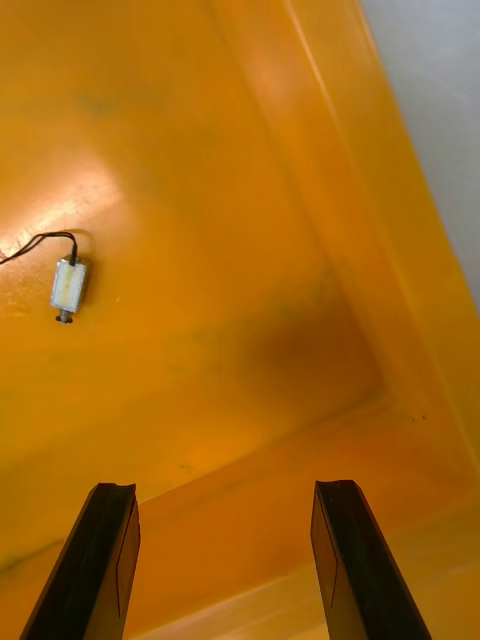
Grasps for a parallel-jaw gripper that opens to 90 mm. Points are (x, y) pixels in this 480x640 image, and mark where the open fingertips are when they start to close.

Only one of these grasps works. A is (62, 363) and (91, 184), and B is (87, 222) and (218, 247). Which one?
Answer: A

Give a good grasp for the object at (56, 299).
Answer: [[36, 269], [115, 290]]

